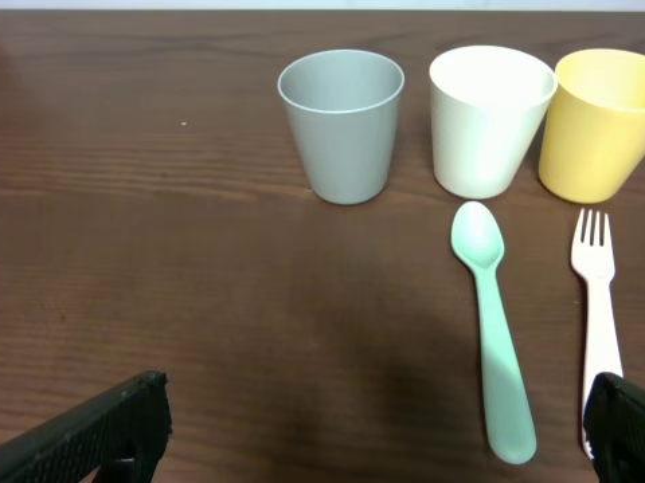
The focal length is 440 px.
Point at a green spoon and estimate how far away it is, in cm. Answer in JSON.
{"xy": [477, 236], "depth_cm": 28.1}
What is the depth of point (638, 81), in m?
0.289
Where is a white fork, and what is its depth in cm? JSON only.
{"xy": [593, 266], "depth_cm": 26.9}
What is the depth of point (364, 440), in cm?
20.7
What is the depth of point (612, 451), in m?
0.085
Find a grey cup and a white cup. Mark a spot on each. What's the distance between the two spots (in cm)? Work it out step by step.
Grey cup: at (339, 85), depth ≈ 30.1 cm
White cup: at (492, 81), depth ≈ 30.4 cm
Difference across the image ≈ 10.7 cm
Depth difference = 30.4 - 30.1 = 0.3 cm
Distance = √(difference across the image² + depth difference²) = √(10.7² + 0.3²) = 10.7 cm
